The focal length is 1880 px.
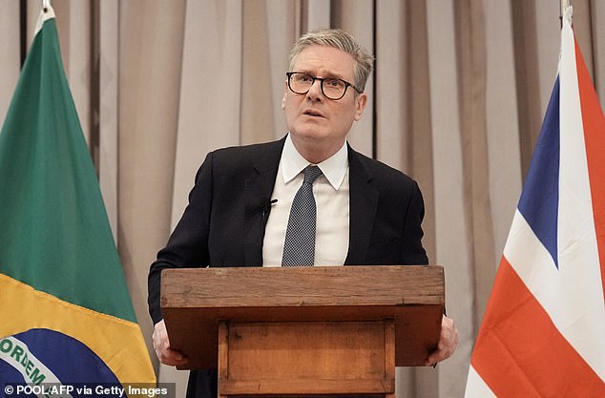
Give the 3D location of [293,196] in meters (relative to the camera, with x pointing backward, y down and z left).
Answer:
(-5.19, -0.01, 0.03)

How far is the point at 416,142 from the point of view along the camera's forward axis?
7.49 meters

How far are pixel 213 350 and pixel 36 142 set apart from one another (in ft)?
7.71

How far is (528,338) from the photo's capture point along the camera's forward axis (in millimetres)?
5824

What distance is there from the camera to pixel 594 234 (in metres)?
5.90

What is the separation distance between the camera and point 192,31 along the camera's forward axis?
24.3 feet

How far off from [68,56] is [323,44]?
2.12 m

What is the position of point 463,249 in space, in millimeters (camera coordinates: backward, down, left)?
(-7230, 195, -620)

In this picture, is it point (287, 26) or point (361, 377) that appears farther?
point (287, 26)

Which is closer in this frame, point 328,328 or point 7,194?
point 328,328

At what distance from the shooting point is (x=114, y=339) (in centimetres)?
627

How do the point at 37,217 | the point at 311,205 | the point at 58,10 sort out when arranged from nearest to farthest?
the point at 311,205 < the point at 37,217 < the point at 58,10

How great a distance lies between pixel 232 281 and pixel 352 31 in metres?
3.99

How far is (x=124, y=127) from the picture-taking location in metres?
7.35

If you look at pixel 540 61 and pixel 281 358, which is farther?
pixel 540 61

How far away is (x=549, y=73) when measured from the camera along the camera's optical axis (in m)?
7.51

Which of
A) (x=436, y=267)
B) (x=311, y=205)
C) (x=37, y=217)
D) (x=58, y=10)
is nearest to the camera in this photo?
(x=436, y=267)

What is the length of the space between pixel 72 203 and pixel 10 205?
210mm

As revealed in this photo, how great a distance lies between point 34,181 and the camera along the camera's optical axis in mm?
6316

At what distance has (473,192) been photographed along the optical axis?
7.36 metres

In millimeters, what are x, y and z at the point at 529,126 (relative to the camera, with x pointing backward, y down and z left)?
(-7543, -292, -911)

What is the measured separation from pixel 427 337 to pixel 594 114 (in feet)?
7.41

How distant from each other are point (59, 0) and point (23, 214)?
1.45 metres
